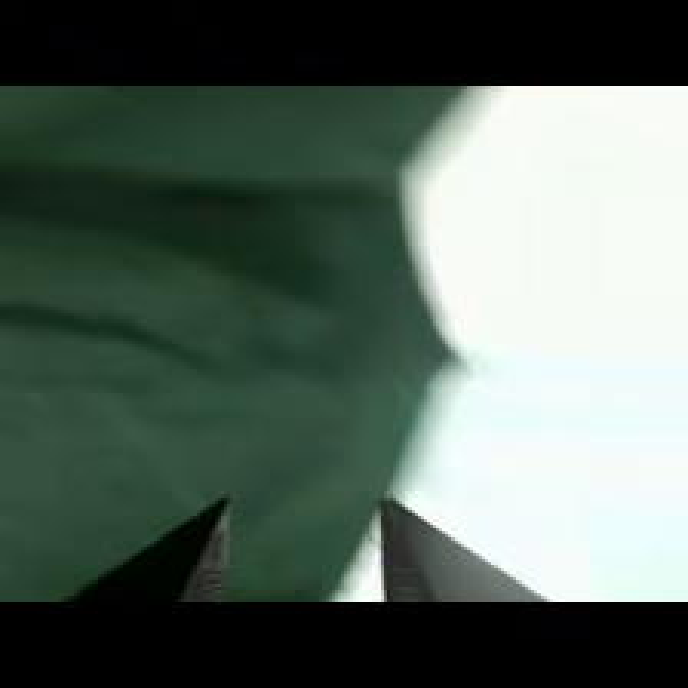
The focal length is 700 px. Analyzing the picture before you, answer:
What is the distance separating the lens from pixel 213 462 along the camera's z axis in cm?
31.5

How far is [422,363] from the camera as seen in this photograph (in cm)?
27.6

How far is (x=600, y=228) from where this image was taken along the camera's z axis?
0.238m

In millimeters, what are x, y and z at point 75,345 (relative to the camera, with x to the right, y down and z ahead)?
(-92, -16, 289)

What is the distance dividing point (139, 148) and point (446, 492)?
0.189 meters

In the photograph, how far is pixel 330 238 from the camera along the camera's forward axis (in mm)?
252

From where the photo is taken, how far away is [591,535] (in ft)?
1.033

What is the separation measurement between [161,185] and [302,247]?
0.054 m

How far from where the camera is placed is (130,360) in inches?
11.41

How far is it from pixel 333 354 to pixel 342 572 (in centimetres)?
12.3

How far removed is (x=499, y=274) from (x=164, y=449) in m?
0.161

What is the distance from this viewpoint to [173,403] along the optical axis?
11.78 inches

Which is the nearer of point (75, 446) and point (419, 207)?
point (419, 207)

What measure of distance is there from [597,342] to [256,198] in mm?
136

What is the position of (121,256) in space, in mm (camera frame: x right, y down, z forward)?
(-67, -48, 264)

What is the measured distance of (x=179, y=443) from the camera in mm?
311

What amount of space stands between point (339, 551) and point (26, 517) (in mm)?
155

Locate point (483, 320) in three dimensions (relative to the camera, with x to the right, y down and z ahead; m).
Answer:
(0.069, -0.023, 0.263)

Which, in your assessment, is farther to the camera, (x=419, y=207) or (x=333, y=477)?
(x=333, y=477)

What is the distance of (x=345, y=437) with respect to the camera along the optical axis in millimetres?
299
